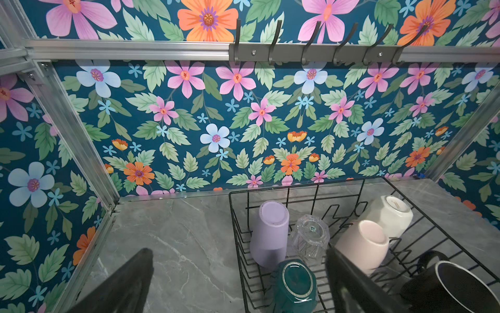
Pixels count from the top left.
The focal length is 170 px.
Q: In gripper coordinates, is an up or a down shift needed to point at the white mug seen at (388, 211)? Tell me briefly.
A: Go down.
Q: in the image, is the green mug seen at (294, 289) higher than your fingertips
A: No.
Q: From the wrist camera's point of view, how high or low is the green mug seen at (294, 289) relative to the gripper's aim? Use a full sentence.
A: To bring the jaws onto the green mug seen at (294, 289) vertically in the wrist view, the gripper should travel 0.196 m down.
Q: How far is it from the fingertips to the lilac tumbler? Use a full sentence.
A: Measured from the fingertips, the lilac tumbler is 0.268 m away.
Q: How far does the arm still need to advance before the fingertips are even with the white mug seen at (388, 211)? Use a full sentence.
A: Along where the gripper points, the separation between its tips and the white mug seen at (388, 211) is 0.227 m.
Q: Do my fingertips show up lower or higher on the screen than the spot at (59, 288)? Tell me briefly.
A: In the image, the fingertips appear higher than the spot at (59, 288).
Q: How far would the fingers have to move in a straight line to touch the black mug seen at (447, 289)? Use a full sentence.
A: Distance from the claw tips to the black mug seen at (447, 289) is estimated at 0.414 m.
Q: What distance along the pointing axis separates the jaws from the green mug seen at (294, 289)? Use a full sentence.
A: In the pointing direction, the distance still to close between the jaws and the green mug seen at (294, 289) is 0.090 m.
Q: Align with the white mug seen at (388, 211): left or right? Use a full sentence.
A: Relative to the gripper, the white mug seen at (388, 211) is on the right.
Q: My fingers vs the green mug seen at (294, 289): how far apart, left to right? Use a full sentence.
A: The lateral move that lines the hand up with the green mug seen at (294, 289) is 0.084 m right.
